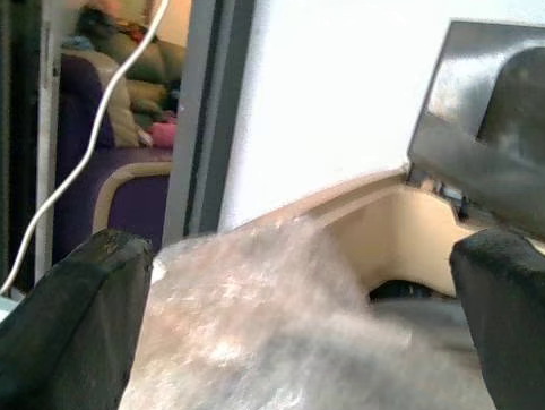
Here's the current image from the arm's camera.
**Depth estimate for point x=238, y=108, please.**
73.0 cm

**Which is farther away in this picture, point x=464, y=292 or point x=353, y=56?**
point x=353, y=56

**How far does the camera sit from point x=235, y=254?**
19.9 cm

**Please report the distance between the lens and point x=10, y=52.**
110.9 cm

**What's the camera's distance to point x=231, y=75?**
69.7 cm

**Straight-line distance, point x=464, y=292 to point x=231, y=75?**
64.4 cm

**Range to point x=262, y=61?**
69.1 cm

